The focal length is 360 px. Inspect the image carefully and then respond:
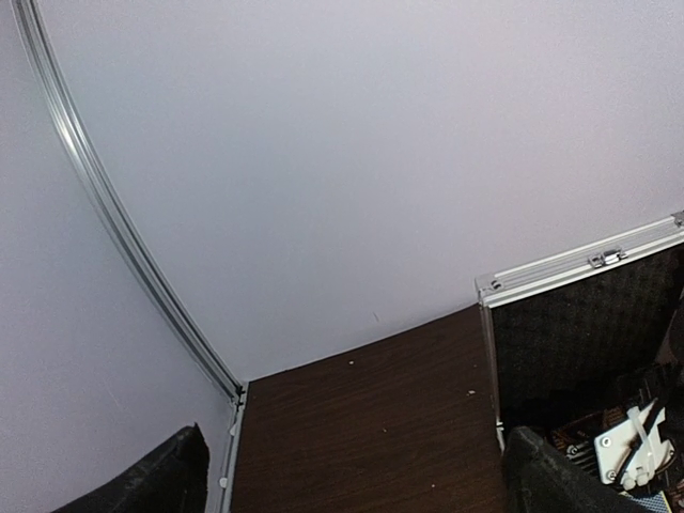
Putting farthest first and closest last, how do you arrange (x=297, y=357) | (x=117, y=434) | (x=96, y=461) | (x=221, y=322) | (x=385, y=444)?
(x=297, y=357) → (x=221, y=322) → (x=385, y=444) → (x=117, y=434) → (x=96, y=461)

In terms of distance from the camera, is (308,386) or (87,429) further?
(308,386)

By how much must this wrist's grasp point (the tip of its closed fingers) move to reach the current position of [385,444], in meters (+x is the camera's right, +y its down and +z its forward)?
(0.043, 0.176, 0.335)

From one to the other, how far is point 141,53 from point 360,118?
1.068 feet

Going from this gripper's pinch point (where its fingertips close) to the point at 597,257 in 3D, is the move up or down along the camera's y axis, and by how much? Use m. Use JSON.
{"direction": "up", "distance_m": 0.060}

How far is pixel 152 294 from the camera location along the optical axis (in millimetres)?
521

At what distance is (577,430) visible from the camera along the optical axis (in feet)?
1.01

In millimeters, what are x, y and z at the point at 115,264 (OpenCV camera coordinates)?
(-346, -4, 451)

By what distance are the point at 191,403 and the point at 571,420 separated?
543mm

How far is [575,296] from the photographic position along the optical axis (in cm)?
24.9

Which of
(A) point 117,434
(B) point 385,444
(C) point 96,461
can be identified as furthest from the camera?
(B) point 385,444

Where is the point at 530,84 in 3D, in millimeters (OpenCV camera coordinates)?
(269, -274, 447)

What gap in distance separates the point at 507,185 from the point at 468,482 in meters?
0.42

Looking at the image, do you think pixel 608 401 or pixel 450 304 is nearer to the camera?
pixel 608 401

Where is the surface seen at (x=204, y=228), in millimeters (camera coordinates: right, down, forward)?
(-220, -59, 508)

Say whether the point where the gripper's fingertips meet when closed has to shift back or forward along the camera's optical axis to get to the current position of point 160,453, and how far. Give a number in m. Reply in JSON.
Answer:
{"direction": "back", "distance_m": 0.020}

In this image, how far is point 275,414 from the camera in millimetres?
539

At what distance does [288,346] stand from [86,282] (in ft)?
1.17

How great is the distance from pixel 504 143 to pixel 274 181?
1.136ft

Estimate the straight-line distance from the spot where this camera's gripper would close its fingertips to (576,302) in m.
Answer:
0.24

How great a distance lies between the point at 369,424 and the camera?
0.47 metres

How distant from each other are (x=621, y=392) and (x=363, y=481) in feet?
1.06

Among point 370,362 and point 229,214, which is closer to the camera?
point 229,214

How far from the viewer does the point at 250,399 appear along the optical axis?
590 mm

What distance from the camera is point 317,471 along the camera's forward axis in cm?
42.1

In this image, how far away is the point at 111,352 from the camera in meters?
0.39

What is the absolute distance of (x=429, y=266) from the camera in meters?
0.57
